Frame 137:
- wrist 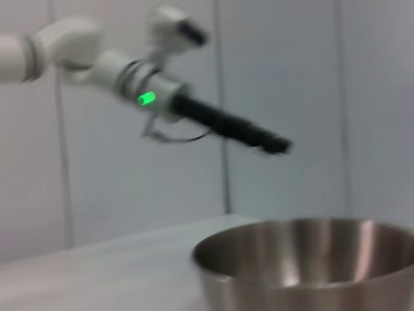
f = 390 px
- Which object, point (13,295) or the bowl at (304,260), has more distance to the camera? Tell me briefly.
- I'd go with point (13,295).
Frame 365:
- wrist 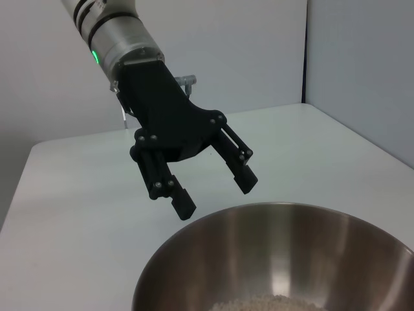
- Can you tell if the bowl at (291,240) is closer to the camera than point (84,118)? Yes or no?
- yes
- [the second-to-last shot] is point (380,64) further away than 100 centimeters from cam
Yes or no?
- no
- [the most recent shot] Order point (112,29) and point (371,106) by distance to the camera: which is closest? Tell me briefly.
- Point (112,29) is closer to the camera.
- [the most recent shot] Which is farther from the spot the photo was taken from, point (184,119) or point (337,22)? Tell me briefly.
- Point (337,22), I'd say.
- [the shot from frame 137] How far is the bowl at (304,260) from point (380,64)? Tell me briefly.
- Approximately 35.1 centimeters.
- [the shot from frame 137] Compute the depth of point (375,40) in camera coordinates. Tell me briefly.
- 62.8 centimeters or so.
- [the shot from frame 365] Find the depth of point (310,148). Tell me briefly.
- 69.0 centimeters.
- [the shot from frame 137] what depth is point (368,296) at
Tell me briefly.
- 27.4 centimeters from the camera.
